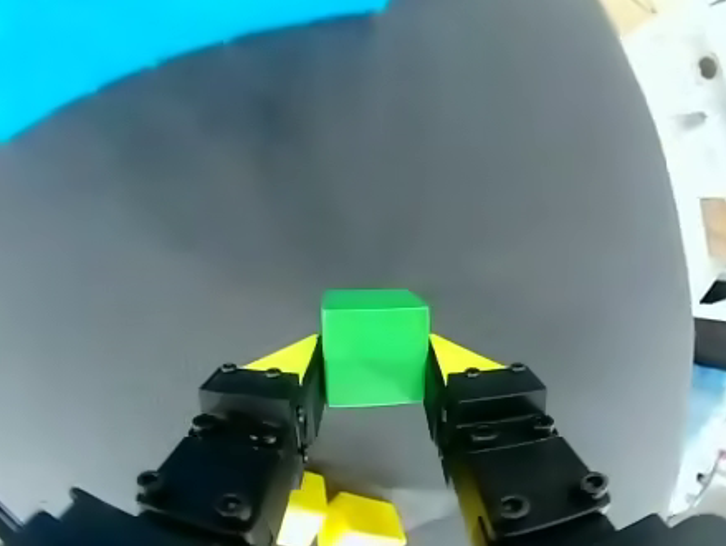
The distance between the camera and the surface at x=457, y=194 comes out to 0.135 meters.
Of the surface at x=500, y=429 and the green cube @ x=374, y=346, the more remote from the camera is the green cube @ x=374, y=346.
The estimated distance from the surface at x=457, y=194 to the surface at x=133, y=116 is 0.144 meters.
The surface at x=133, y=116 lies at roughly 0.116 meters from the camera.
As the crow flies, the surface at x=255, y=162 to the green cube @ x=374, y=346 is 0.081 meters.
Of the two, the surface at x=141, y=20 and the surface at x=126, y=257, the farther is the surface at x=126, y=257.
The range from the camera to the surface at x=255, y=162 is 0.125 meters.
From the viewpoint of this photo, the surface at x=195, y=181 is 0.123 meters away.
